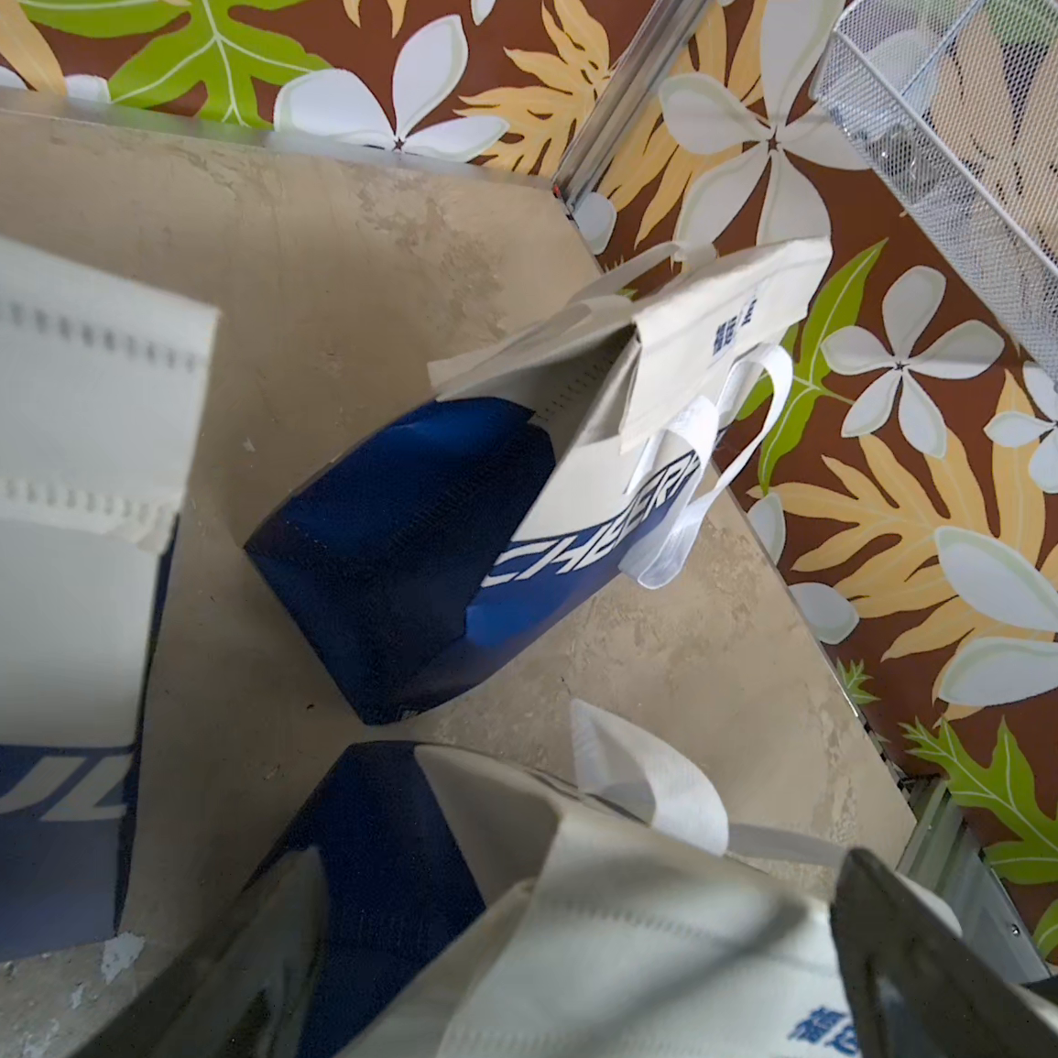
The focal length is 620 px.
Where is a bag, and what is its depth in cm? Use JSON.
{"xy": [376, 566], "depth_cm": 30.5}
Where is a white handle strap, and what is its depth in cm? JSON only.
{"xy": [657, 559], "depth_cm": 33.5}
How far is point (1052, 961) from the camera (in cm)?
59.4
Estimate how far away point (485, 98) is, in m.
0.582
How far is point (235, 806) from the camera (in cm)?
28.1
